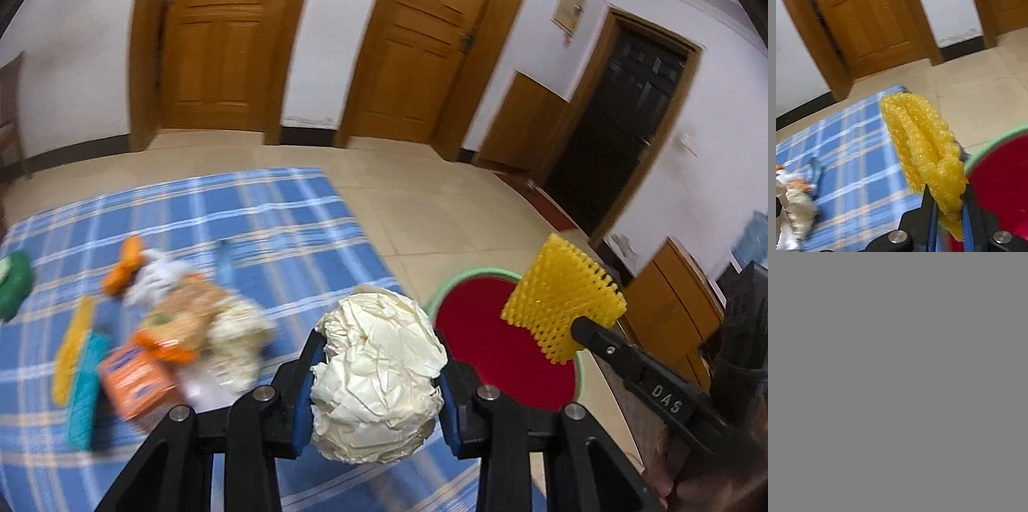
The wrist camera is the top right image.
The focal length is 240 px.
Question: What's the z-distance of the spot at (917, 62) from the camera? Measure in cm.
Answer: 203.2 cm.

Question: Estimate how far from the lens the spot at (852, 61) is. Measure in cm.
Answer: 221.1 cm from the camera.

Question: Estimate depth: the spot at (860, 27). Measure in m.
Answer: Approximately 1.988 m.

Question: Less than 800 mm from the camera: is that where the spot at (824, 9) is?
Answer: no

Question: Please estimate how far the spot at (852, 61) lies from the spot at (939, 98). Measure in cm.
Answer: It's about 112.2 cm.

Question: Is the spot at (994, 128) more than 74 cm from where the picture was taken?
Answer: yes

